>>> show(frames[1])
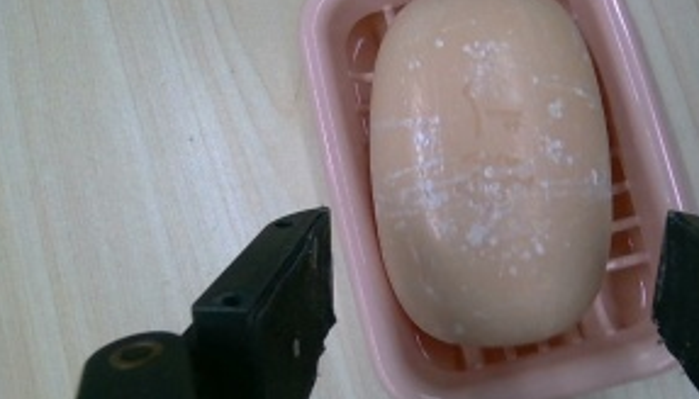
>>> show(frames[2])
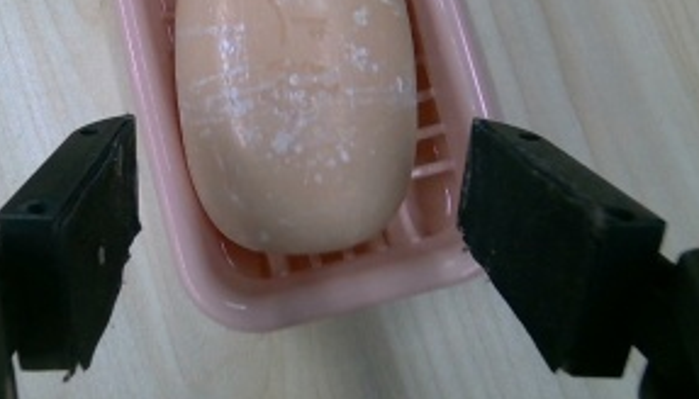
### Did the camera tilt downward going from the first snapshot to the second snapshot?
yes

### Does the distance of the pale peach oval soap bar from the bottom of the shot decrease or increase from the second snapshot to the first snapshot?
decrease

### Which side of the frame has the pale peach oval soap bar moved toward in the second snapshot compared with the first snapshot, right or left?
left

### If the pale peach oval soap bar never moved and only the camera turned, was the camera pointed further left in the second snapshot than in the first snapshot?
no

